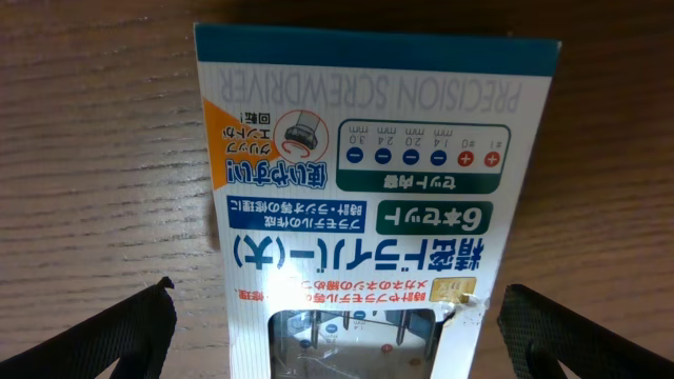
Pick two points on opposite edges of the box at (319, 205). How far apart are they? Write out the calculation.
Actual span ≈ 7.2 cm
Edges: (215, 201), (513, 214)
Span in pixels = √((513 − 215)² + (214 − 201)²) = 298 px
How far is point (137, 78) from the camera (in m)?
0.09
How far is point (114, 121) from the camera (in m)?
0.10
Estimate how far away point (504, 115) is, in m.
0.07
